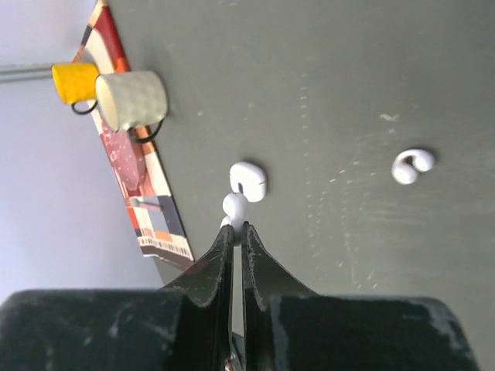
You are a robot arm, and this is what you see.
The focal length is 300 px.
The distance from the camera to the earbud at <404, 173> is 0.225 metres.
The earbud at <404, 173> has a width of 0.019 metres.
